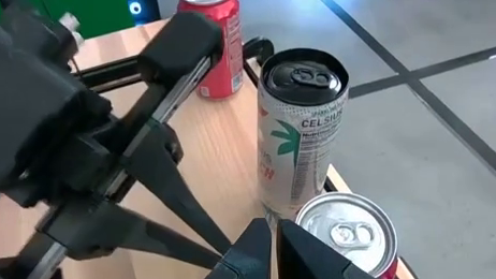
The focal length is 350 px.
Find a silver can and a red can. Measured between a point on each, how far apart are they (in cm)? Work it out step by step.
Silver can: pixel (339, 217), depth ≈ 19.3 cm
Red can: pixel (216, 85), depth ≈ 40.6 cm
Gap in the image plane ≈ 15.5 cm
Depth gap = 40.6 - 19.3 = 21.3 cm
Distance = √(gap in the image plane² + depth gap²) = √(15.5² + 21.3²) = 26.3 cm
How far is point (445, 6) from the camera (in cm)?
210.4
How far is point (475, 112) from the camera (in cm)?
157.9
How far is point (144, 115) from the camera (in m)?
0.18
